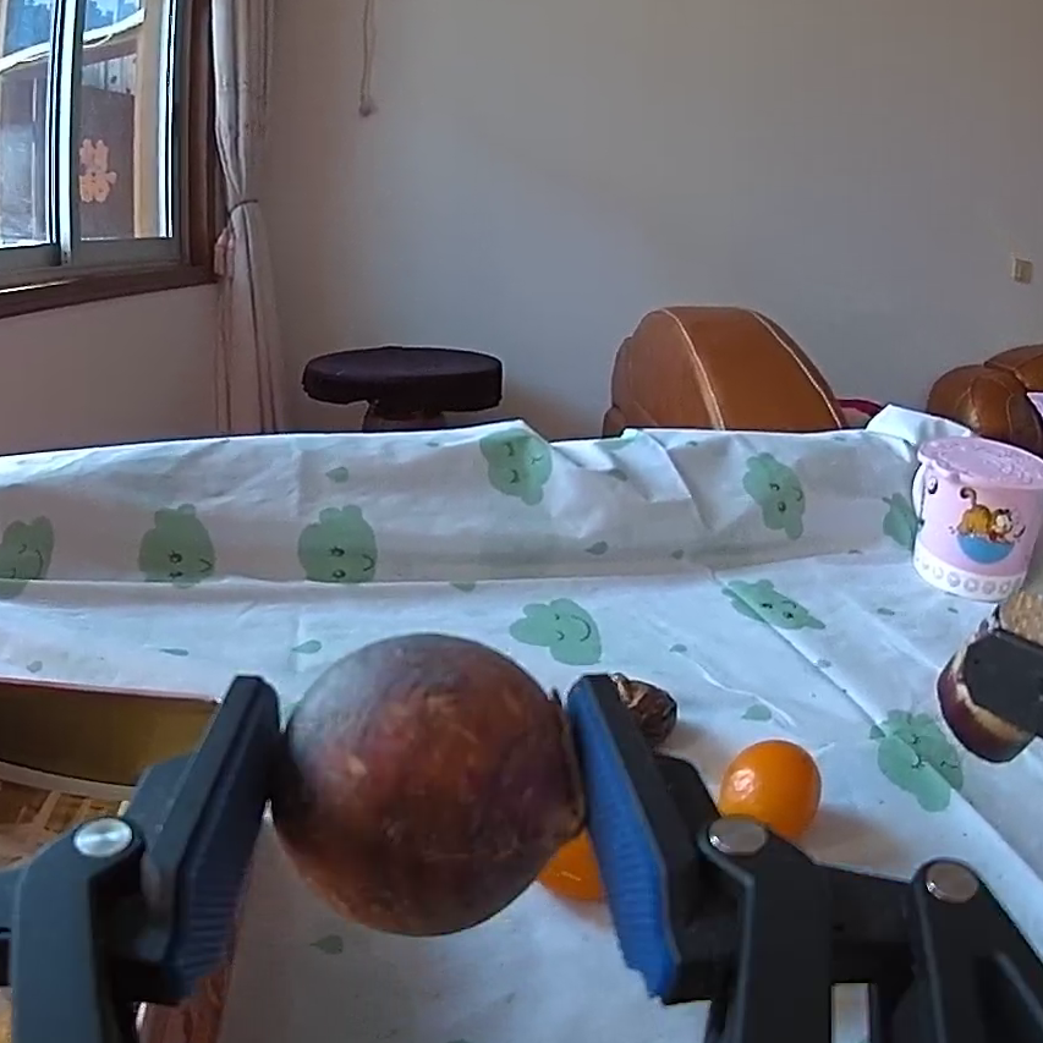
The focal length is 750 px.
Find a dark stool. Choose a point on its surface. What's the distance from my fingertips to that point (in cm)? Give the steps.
Where the fingertips would meet: pixel (418, 699), depth ~ 13.1 cm
Dark stool: pixel (411, 388), depth ~ 206.4 cm
Forward = object depth - fingertip depth = 206.4 - 13.1 = 193.3 cm
Right of the fingertips ~ -2.4 cm
Down from the fingertips ~ -35.8 cm
Distance = sqrt(forward**2 + right**2 + down**2) = sqrt(193.3**2 + (-2.4)**2 + (-35.8)**2) = 196.6 cm
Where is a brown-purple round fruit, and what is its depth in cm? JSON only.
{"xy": [424, 790], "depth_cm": 9.4}
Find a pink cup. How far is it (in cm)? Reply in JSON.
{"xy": [981, 492], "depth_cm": 35.8}
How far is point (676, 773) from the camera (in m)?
0.088
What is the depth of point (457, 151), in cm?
235.3
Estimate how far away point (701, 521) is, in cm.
43.9
